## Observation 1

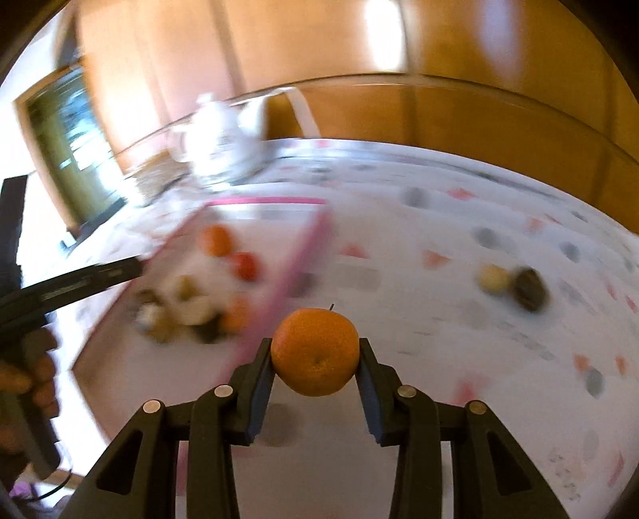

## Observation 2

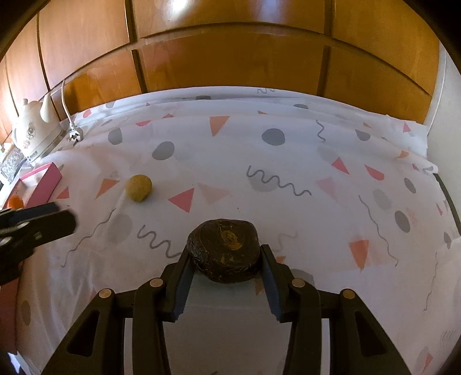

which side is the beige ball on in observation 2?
left
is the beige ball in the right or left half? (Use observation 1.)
right
